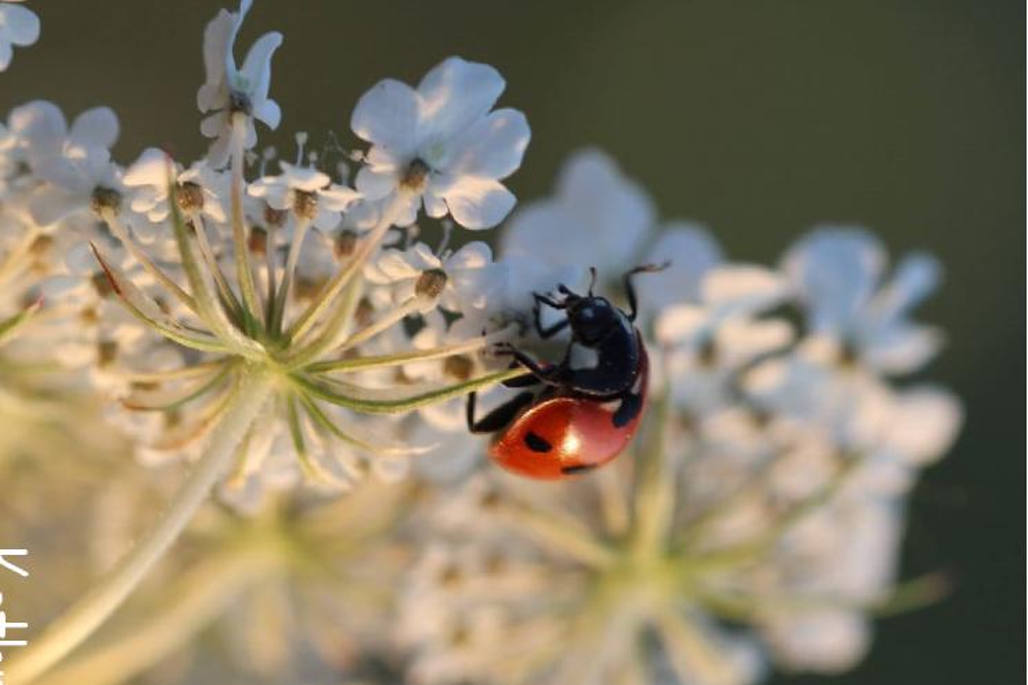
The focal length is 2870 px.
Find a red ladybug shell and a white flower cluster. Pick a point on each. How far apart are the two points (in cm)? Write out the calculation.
Red ladybug shell: pixel (559, 437), depth ≈ 9.0 cm
White flower cluster: pixel (706, 471), depth ≈ 10.3 cm
Gap across the image ≈ 0.6 cm
Depth gap = 10.3 - 9.0 = 1.3 cm
Straight-line distance = √(gap across the image² + depth gap²) = √(0.6² + 1.3²) = 1.4 cm
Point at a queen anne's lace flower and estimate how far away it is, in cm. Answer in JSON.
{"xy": [605, 235], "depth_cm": 9.9}
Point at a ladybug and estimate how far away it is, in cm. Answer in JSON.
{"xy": [572, 392], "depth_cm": 9.0}
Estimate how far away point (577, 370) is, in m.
0.09
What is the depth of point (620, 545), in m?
0.10
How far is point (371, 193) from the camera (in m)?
0.08
